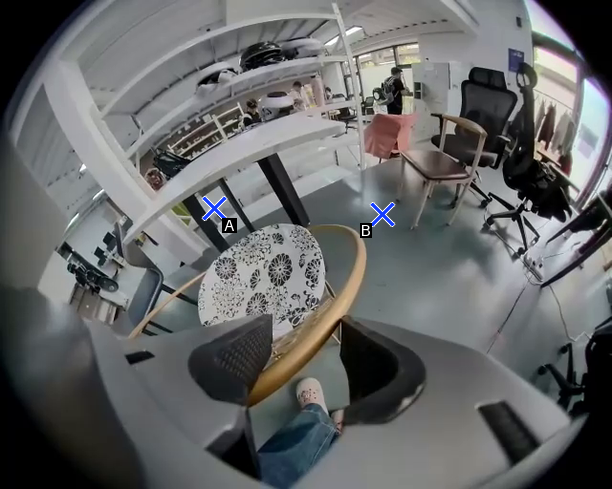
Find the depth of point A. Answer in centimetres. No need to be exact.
112
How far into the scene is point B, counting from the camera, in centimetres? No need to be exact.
100
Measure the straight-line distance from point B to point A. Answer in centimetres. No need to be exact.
137
